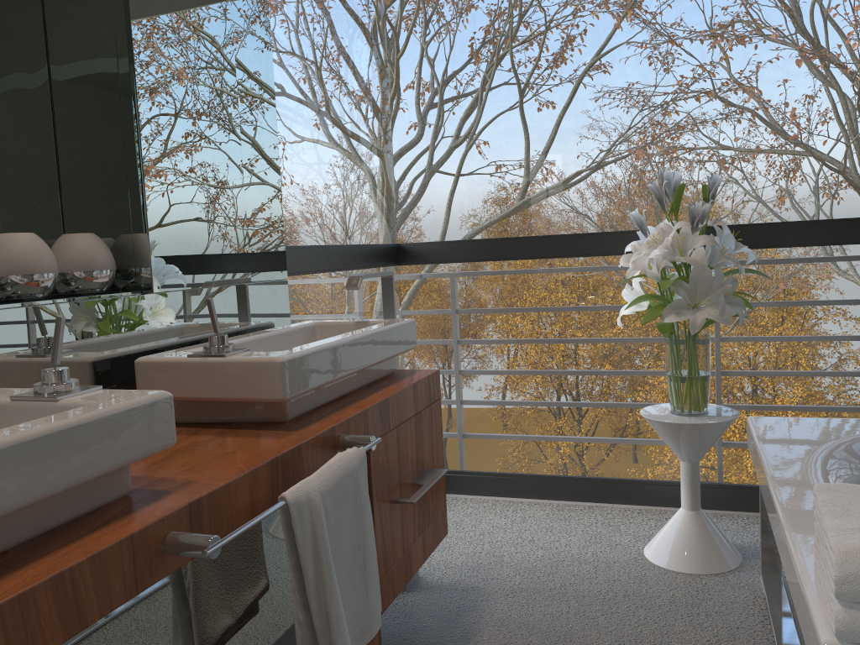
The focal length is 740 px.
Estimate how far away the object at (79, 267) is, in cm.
159.9
